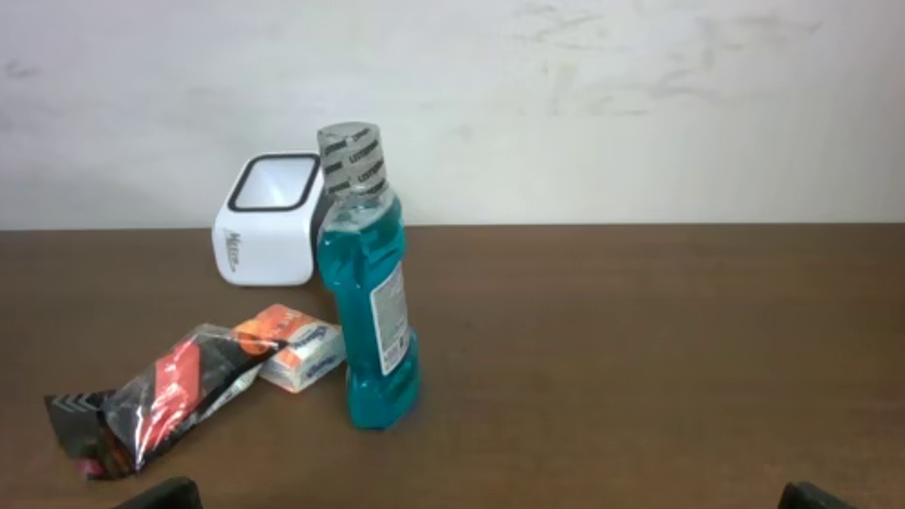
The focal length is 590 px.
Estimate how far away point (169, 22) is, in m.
0.567
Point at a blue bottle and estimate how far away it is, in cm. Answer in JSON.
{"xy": [364, 240], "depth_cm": 29.7}
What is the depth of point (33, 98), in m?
0.616
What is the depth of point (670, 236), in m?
0.585
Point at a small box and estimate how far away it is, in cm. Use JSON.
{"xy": [312, 357], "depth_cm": 39.0}
